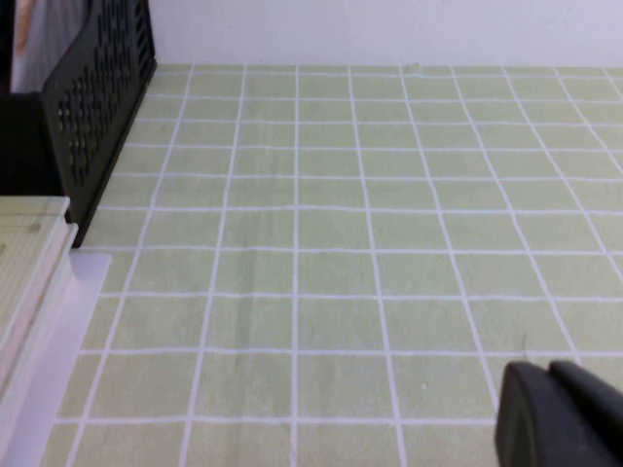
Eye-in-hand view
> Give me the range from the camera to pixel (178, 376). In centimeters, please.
29.5 cm.
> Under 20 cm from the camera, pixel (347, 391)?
No
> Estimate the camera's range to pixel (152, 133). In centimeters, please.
Around 46.8 cm.
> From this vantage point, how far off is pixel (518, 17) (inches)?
21.3 in or so.
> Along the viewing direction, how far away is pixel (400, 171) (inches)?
Close to 17.3 in.
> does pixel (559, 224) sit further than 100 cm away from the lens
No
